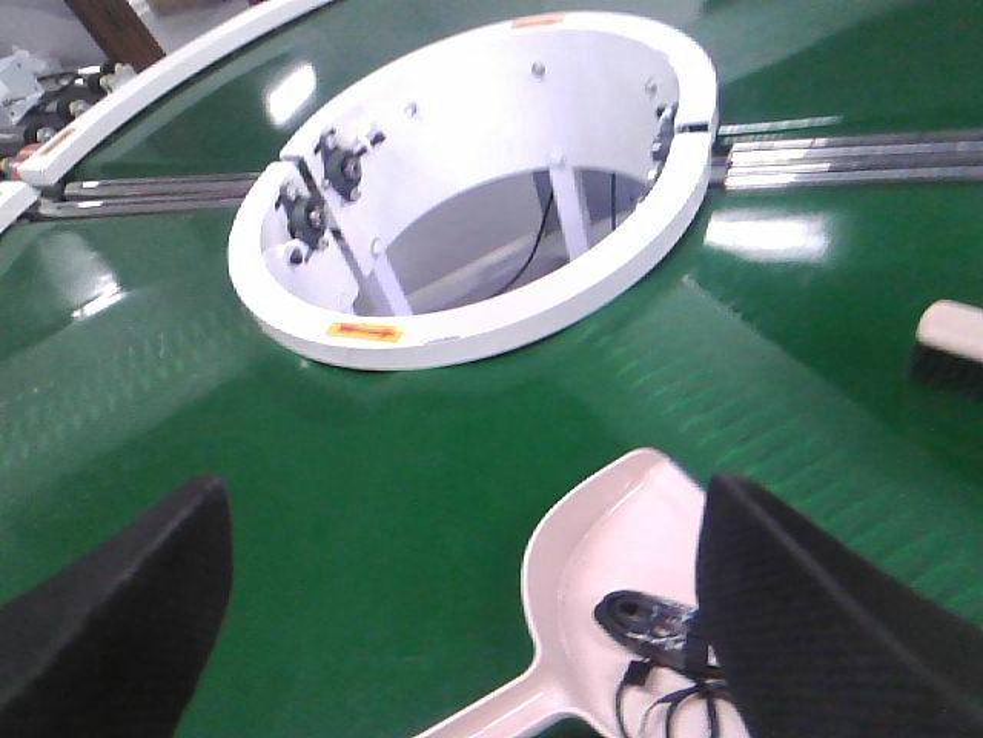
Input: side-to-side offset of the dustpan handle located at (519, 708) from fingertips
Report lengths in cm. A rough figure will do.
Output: 3 centimeters right.
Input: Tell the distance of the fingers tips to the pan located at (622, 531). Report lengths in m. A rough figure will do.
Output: About 0.44 meters.
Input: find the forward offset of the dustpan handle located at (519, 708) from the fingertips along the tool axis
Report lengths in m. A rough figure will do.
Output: About 0.21 meters.
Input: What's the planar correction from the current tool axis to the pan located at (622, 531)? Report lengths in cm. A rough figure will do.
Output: 11 centimeters right and 26 centimeters down.
